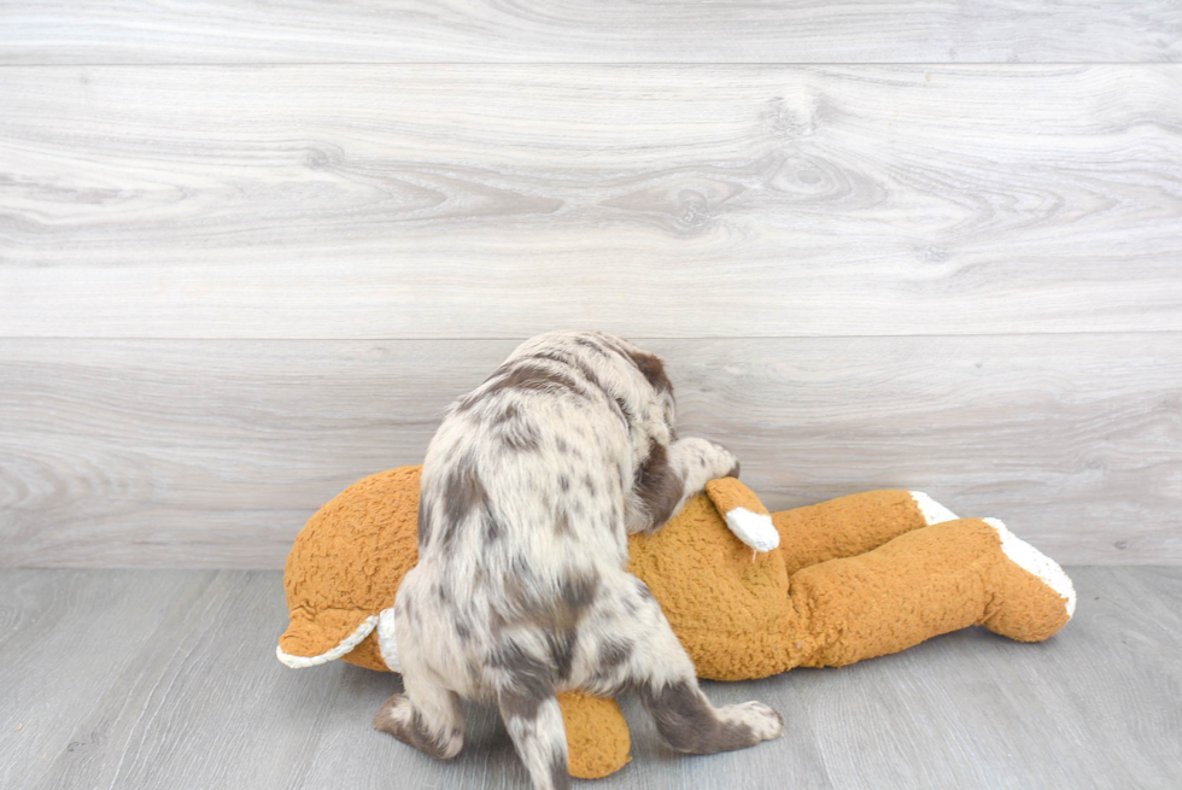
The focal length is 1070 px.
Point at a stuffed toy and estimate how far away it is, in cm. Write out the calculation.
Pixel: (704, 587)
Opposite edges: (288, 594), (1066, 581)
Size in pixels = √((1066 − 288)² + (594 − 581)²) = 778 px
True size ≈ 62.0 cm
Distance from the camera = focal length × true size / size in pixels = 1070 × 62.0 / 778 = 85.3 cm
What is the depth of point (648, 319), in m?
0.965
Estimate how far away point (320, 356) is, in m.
0.981
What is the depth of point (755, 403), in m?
0.986
